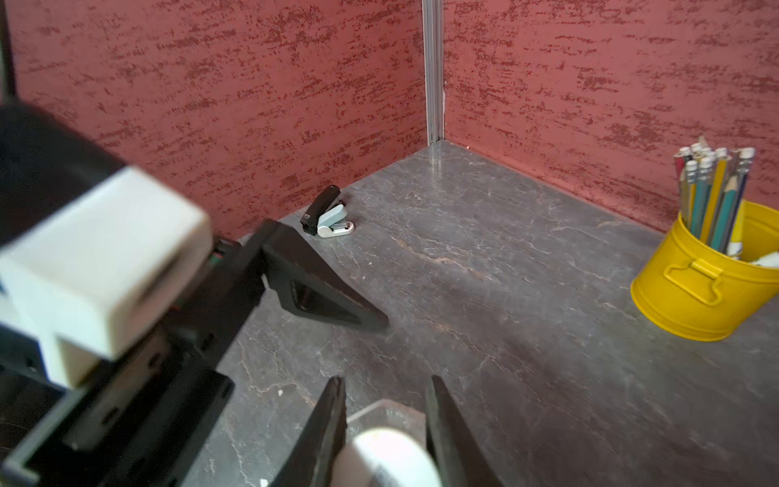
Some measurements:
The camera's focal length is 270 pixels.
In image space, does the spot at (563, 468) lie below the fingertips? Yes.
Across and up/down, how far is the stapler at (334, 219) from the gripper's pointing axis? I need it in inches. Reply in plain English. You'd move 3.8 inches to the left and 4.1 inches down.
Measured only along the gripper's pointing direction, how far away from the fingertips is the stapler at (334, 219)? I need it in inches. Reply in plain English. Estimated 15.5 inches.
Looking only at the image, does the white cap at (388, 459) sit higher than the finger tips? No.
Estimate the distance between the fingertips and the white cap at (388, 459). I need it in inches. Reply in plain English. Approximately 1.1 inches.
